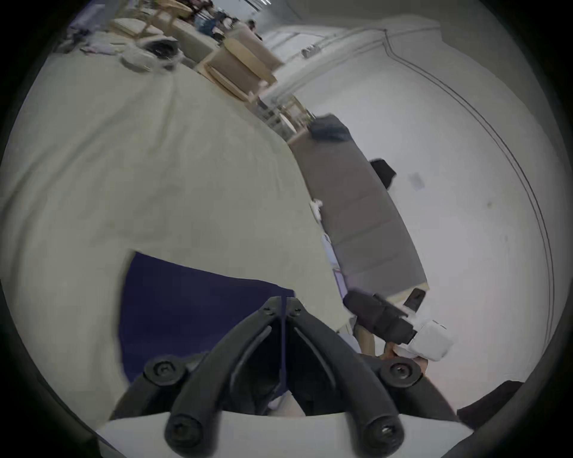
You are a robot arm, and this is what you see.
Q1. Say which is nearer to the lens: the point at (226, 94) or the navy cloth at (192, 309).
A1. navy cloth at (192, 309)

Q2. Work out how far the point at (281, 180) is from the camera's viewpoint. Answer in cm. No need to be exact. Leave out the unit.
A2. 69

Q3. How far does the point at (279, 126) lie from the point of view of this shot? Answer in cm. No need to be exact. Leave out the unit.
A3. 179

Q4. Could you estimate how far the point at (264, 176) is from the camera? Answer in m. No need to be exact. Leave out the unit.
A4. 0.58

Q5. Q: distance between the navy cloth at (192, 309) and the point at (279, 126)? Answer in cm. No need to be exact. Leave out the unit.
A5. 209

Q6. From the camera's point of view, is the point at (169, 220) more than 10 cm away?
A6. Yes.

